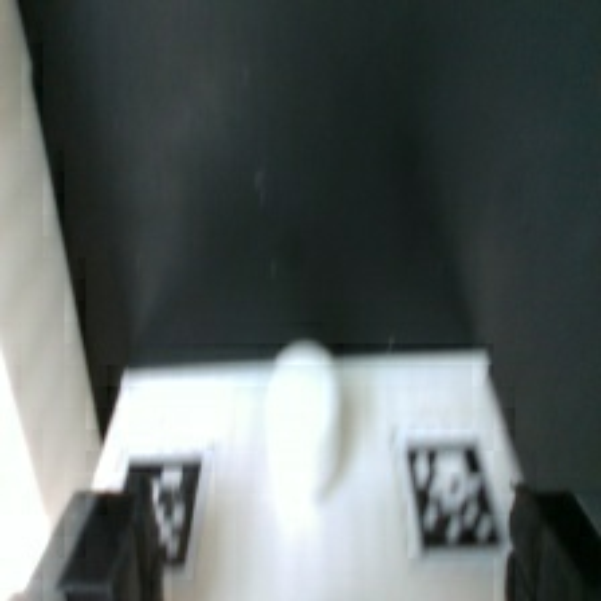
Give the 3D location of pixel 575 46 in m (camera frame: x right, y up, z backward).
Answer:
(0.068, 0.035, -0.107)

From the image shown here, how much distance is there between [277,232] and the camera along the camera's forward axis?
121 mm

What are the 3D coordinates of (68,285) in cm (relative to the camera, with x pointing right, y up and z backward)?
(-6.8, 0.2, -12.3)

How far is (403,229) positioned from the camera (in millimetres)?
121

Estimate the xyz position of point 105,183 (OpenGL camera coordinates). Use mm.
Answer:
(-54, 17, -116)

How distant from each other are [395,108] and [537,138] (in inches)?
1.54

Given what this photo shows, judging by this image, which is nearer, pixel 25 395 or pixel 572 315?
pixel 25 395

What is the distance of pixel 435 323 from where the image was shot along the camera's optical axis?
131mm

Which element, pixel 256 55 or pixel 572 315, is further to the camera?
pixel 572 315

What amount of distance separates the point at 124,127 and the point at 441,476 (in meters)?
0.10

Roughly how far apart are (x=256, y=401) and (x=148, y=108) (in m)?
0.06

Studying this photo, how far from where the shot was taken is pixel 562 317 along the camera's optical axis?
13.1 centimetres

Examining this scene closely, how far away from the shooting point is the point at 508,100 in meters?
0.11

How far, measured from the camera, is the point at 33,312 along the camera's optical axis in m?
0.11

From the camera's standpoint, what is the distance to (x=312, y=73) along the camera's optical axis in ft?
0.35

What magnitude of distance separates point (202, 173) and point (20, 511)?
0.07m

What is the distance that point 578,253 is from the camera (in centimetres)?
12.5

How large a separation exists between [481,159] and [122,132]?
0.315ft

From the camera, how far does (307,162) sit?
115mm
